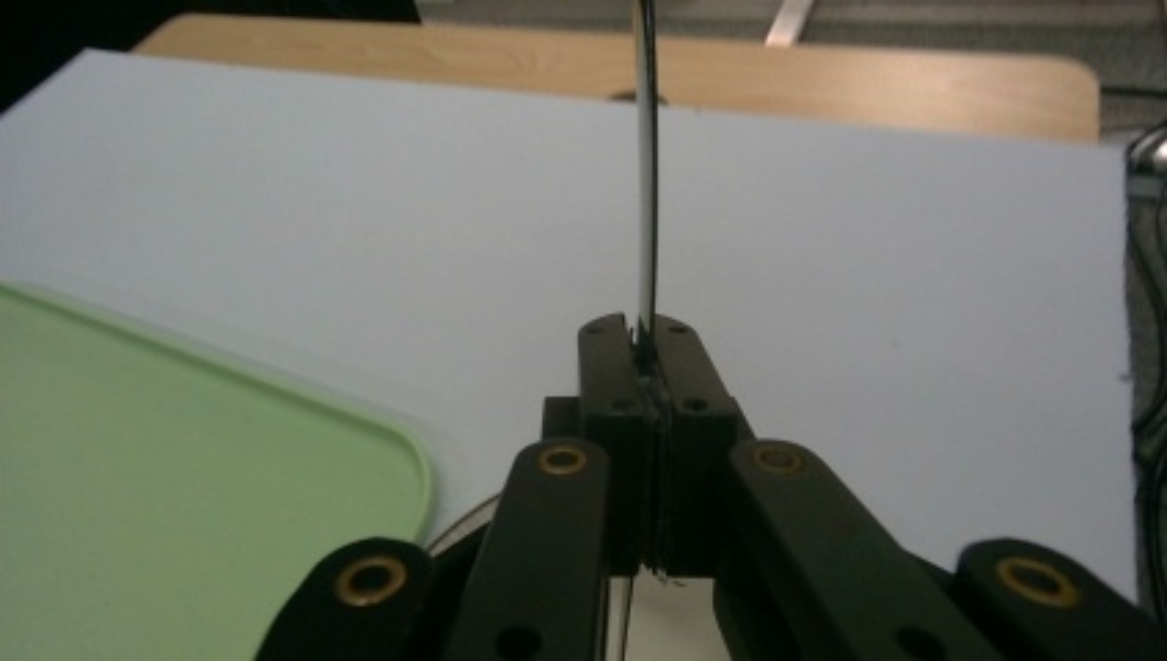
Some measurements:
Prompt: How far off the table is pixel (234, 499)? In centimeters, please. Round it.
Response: approx. 0 cm

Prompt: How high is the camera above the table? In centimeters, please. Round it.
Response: approx. 23 cm

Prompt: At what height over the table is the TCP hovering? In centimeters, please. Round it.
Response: approx. 13 cm

